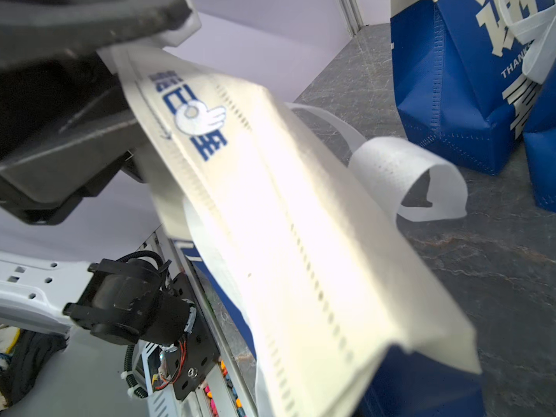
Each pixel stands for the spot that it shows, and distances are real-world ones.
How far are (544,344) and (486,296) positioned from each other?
0.163 ft

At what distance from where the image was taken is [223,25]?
59.9cm

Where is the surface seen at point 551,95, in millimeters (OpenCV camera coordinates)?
(214, -82, 172)

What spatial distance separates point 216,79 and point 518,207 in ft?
1.047

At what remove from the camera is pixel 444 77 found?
23.5cm

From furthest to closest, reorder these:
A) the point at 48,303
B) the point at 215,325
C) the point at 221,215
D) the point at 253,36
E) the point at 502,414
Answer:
the point at 253,36, the point at 215,325, the point at 48,303, the point at 502,414, the point at 221,215

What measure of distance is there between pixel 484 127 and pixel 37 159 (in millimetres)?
318

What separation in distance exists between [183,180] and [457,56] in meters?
0.267

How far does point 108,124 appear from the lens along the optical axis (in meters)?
0.089

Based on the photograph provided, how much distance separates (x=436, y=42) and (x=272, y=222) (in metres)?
0.268

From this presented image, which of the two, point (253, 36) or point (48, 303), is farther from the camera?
point (253, 36)

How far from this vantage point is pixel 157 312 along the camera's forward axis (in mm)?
395

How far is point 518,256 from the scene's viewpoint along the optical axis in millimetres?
223

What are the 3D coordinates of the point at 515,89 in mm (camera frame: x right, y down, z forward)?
(225, -105, 213)

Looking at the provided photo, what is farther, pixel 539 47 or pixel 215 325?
pixel 215 325

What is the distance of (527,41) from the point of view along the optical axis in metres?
0.195

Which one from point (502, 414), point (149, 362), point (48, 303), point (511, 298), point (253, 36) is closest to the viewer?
point (502, 414)

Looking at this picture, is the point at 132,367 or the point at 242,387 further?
the point at 132,367

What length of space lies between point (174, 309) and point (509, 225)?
445 millimetres

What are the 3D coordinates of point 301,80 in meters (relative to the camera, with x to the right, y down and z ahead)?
(0.068, -0.322, 0.694)

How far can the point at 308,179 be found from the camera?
0.202ft

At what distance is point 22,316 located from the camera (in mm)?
336

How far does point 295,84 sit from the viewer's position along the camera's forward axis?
691mm
